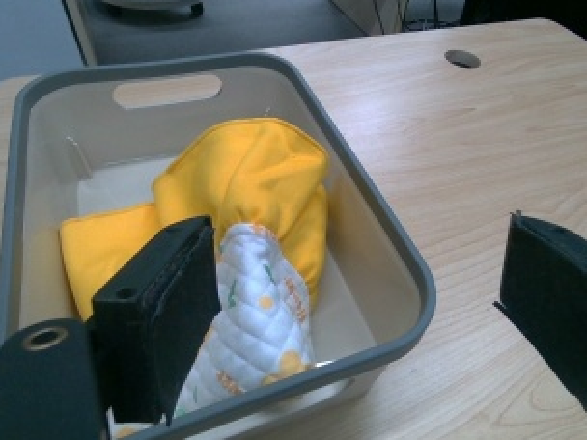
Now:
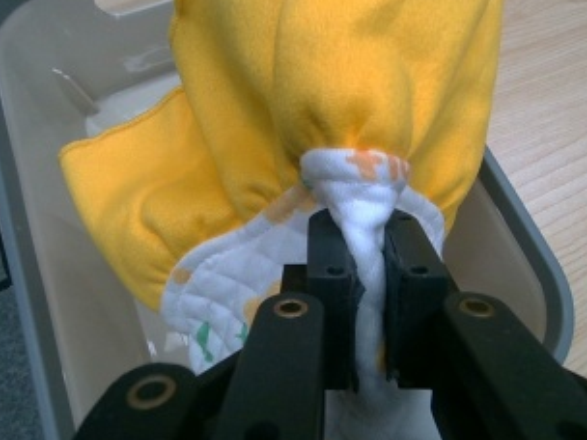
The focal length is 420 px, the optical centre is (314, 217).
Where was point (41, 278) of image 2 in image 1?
[24, 251]
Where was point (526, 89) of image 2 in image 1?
[431, 194]
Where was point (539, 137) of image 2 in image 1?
[441, 227]
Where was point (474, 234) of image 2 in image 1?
[376, 264]
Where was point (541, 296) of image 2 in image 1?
[418, 291]
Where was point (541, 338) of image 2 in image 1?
[416, 318]
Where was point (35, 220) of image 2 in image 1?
[29, 216]
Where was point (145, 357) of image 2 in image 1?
hidden
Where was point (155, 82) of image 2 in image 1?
[142, 163]
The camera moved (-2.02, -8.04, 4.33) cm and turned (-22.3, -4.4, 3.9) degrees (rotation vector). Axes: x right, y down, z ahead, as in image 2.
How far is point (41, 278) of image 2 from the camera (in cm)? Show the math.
Match in image 1: (24, 251)
Lens distortion: small
Corrected for the turn = (24, 251) rotated by (22.3, 4.4, -3.9) degrees = (58, 105)
Parallax in y = 105 − 278 = -173 px
Pixels from centre = 105 − 217 = -112 px
Depth = (focal length × move down − pixels from centre × move ahead) / parallax = (420 × (-8.04) − (-112) × 4.33) / (-173) = (-3376.8 − (-484.96)) / (-173) = -2891.84 / (-173) = 16.7 cm
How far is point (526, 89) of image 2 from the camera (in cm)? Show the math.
Match in image 1: (431, 194)
Lens distortion: small
Corrected for the turn = (431, 194) rotated by (22.3, 4.4, -3.9) degrees = (474, 3)
Parallax in y = 3 − 89 = -86 px
Pixels from centre = 3 − 217 = -214 px
Depth = (focal length × move down − pixels from centre × move ahead) / parallax = (420 × (-8.04) − (-214) × 4.33) / (-86) = (-3376.8 − (-926.62)) / (-86) = -2450.18 / (-86) = 28.5 cm
